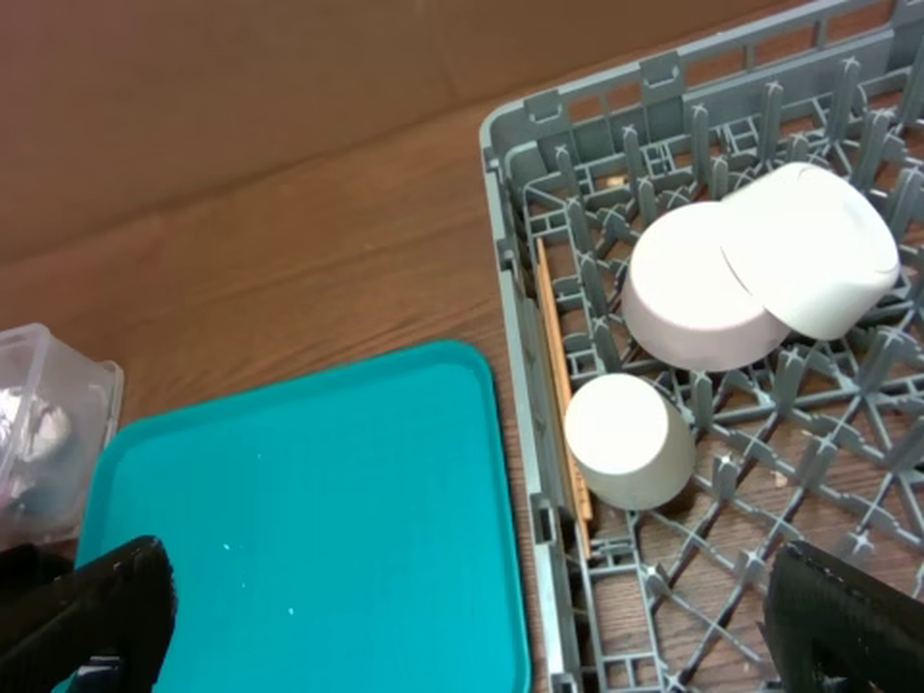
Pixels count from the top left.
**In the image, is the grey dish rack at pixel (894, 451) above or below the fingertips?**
Above

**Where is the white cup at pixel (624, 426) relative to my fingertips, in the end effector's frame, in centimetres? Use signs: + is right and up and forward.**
8.3, -11.0, 21.8

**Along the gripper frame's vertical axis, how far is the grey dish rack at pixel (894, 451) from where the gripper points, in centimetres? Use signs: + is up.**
-14.4

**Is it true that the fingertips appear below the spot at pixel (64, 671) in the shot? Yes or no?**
No

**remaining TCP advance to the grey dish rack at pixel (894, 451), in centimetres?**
24.5

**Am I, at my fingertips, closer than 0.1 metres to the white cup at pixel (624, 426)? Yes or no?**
No

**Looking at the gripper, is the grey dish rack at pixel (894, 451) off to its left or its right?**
right

